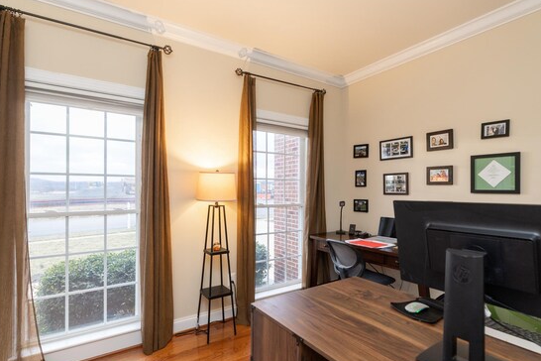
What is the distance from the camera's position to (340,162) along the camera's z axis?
3.89m

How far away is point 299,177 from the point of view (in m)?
3.68

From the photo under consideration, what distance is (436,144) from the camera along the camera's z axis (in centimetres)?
291

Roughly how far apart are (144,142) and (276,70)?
1.75m

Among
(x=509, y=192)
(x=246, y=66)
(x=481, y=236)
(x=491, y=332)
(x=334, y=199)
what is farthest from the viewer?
(x=334, y=199)

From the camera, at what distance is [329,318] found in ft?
4.26

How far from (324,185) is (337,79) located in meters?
1.44

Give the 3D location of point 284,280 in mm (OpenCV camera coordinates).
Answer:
(184, 1272, 3602)

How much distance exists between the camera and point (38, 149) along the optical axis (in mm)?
2202

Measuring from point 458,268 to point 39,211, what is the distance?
271cm

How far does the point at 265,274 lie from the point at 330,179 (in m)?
1.49

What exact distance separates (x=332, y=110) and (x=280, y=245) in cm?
192

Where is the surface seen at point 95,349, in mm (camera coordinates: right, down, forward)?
(-1409, 1363, 2264)

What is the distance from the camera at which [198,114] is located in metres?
2.83

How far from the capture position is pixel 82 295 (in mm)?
2348

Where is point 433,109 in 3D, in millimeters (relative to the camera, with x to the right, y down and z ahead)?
(1686, -730, 2961)

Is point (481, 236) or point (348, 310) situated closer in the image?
point (481, 236)

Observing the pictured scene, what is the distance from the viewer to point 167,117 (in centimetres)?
266

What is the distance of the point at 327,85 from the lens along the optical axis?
12.5ft

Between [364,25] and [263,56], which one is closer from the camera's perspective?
[364,25]

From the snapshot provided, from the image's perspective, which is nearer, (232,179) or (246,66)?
(232,179)

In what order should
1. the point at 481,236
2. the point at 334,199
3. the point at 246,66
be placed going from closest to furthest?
the point at 481,236 < the point at 246,66 < the point at 334,199

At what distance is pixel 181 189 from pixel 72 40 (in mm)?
1456
